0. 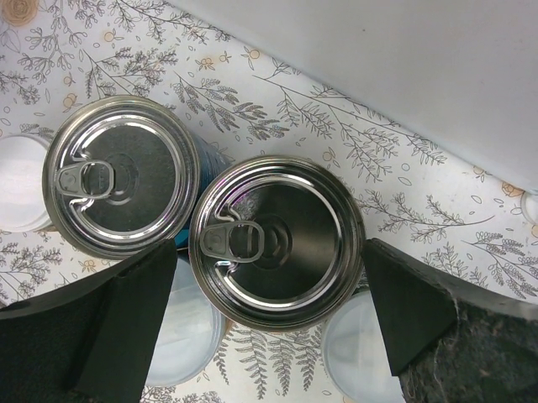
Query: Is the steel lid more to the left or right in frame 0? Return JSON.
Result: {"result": "left"}
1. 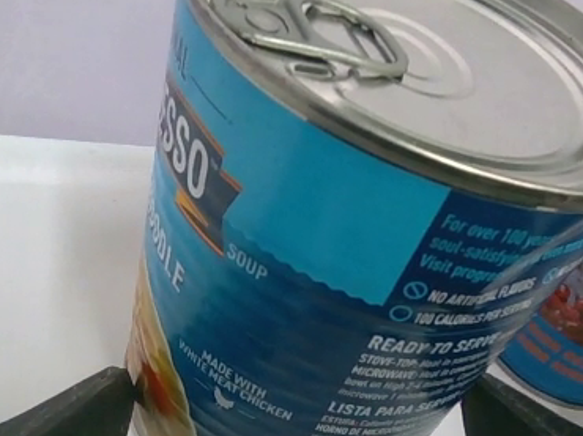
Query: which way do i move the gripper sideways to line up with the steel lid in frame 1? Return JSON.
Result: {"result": "right"}
